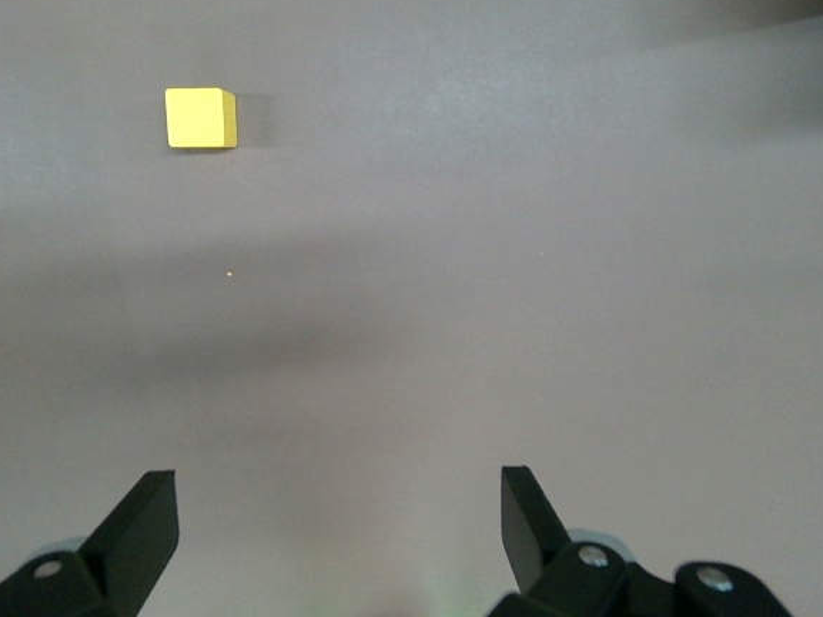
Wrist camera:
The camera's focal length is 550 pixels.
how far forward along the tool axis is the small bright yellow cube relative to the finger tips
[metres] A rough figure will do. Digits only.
0.33
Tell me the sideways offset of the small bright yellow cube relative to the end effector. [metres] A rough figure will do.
0.14 to the left
